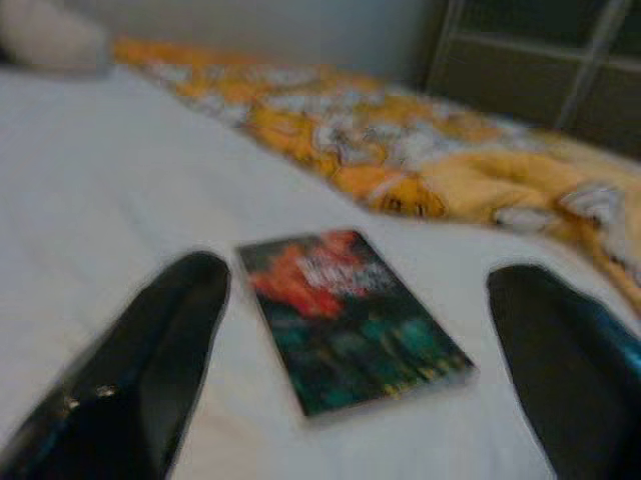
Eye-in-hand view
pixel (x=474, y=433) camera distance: 28.1 cm
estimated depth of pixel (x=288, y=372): 28.5 cm
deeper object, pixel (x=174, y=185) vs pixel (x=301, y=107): pixel (x=301, y=107)
